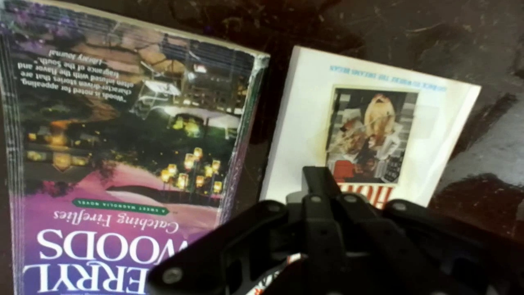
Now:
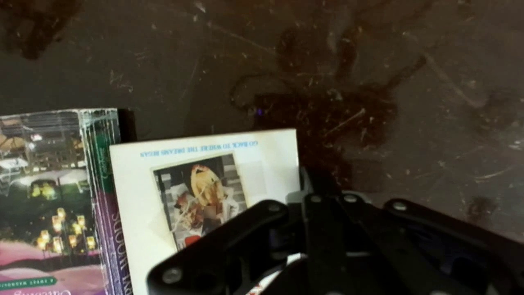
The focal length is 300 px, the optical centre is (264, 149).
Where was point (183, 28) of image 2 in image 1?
out of view
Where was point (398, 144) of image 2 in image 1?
out of view
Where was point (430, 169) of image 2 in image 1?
[361, 15]
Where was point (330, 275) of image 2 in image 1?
on the gripper
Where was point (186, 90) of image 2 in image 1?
out of view
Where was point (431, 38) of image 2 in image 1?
out of view
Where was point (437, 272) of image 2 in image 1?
on the gripper
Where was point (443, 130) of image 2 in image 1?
out of view
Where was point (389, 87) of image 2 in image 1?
out of view
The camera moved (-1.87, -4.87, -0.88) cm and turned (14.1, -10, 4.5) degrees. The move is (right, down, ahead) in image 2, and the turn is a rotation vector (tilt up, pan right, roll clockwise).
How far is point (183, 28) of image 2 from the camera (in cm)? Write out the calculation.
Match in image 1: out of view, so can't triangulate
Depth by eye ≈ 17.8 cm
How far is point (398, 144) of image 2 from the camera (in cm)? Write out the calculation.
Match in image 1: out of view, so can't triangulate
Depth by eye ≈ 17.4 cm
